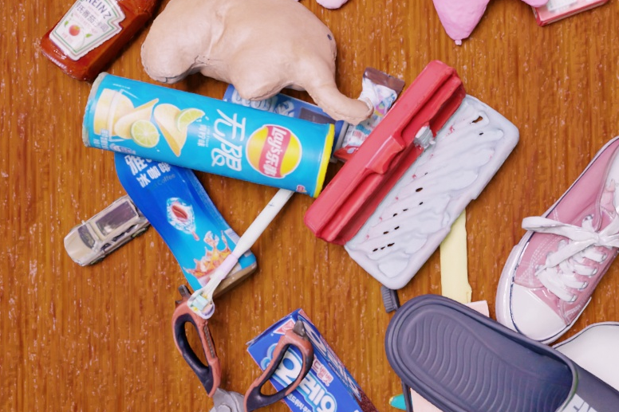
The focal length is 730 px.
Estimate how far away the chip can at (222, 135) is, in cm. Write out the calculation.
Edges: (85, 108), (327, 165)
Actual size parallel to the image plane ≈ 22.7 cm
Size in pixels = √((327 − 85)² + (165 − 108)²) = 249 px
Depth = focal length × actual size ÷ size in pixels = 730 × 22.7 ÷ 249 = 66.6 cm
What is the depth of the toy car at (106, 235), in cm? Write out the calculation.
Edges: (69, 256), (138, 210)
Actual size parallel to the image plane ≈ 8.2 cm
Size in pixels = √((138 − 69)² + (256 − 210)²) = 83 px
Depth = focal length × actual size ÷ size in pixels = 730 × 8.2 ÷ 83 = 72.1 cm
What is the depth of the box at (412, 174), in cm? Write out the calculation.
Edges: (479, 99), (350, 257)
Actual size parallel to the image plane ≈ 19.0 cm
Size in pixels = √((479 − 350)² + (257 − 99)²) = 204 px
Depth = focal length × actual size ÷ size in pixels = 730 × 19.0 ÷ 204 = 68.0 cm
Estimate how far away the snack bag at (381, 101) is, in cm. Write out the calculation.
Edges: (380, 70), (344, 161)
Actual size parallel to the image plane ≈ 9.7 cm
Size in pixels = √((380 − 344)² + (161 − 70)²) = 98 px
Depth = focal length × actual size ÷ size in pixels = 730 × 9.7 ÷ 98 = 72.3 cm
